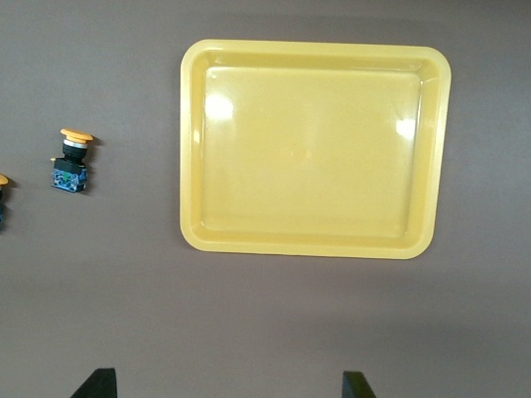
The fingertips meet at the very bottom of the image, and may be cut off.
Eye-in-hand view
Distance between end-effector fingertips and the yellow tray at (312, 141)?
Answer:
~0.405 m.
